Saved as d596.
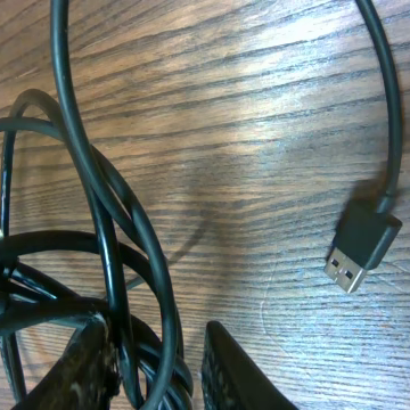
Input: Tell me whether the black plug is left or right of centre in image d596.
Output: right
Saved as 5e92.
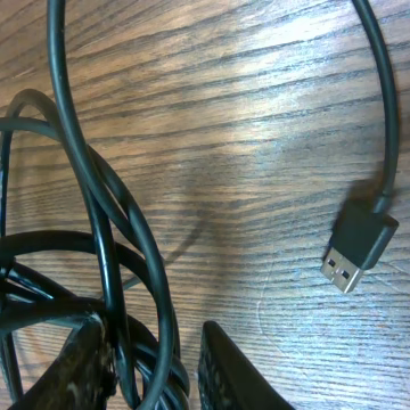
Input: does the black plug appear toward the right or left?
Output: right
